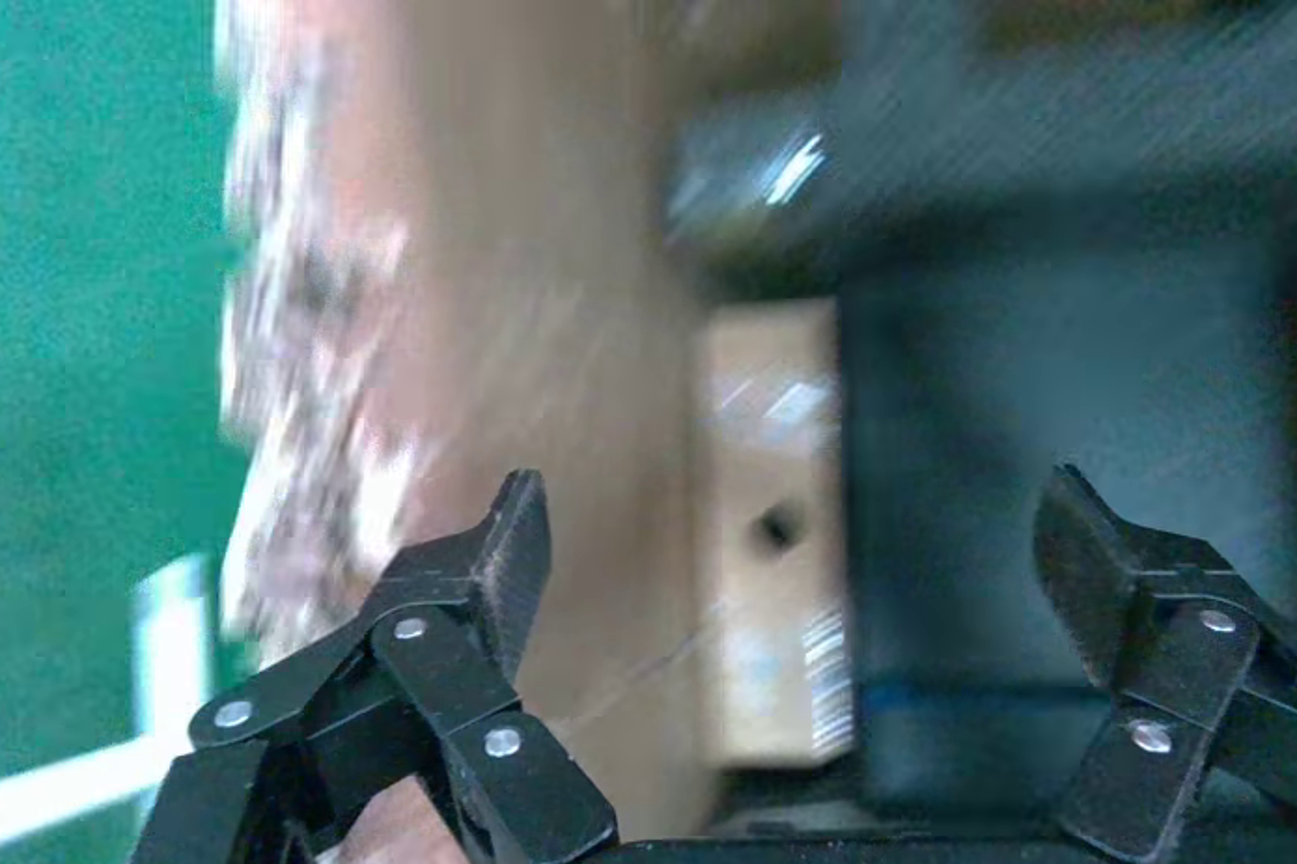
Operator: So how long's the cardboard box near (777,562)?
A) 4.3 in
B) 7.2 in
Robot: B
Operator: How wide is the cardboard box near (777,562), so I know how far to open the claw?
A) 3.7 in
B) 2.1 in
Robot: B
